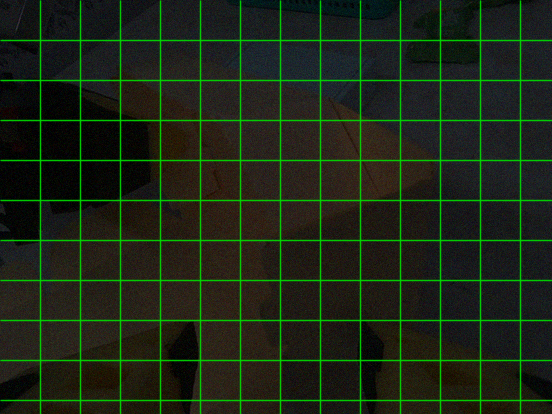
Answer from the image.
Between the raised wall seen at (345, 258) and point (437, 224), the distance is 193mm.
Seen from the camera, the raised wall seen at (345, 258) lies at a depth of 84mm.
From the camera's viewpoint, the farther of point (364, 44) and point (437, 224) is point (364, 44).
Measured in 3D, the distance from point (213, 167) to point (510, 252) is 209mm.
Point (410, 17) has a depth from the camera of 400mm.
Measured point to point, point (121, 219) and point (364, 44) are 328mm apart.
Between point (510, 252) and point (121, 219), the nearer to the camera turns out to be point (510, 252).
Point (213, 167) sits 241mm from the camera.
